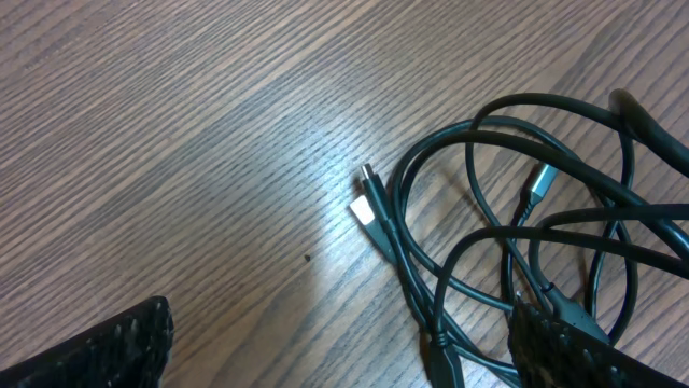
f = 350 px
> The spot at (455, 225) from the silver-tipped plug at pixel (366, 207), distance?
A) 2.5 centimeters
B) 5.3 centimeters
B) 5.3 centimeters
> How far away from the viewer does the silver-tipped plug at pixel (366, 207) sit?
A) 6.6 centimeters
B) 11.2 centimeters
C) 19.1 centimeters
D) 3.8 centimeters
C) 19.1 centimeters
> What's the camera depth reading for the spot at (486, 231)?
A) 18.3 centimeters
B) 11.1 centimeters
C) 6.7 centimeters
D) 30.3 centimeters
A) 18.3 centimeters
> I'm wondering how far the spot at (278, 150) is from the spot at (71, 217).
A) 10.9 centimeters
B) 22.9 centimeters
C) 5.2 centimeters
A) 10.9 centimeters
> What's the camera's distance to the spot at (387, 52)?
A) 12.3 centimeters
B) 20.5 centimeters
B) 20.5 centimeters
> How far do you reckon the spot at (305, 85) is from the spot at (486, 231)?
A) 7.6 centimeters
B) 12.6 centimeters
B) 12.6 centimeters
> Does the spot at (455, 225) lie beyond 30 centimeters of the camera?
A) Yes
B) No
B) No
